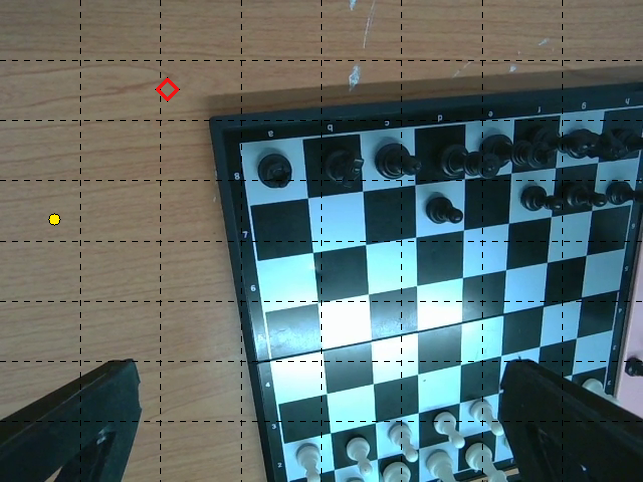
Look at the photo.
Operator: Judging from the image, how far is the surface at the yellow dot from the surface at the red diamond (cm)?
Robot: 9.1
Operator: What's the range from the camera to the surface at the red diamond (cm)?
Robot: 20.1
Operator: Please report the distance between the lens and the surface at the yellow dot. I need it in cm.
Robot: 20.7
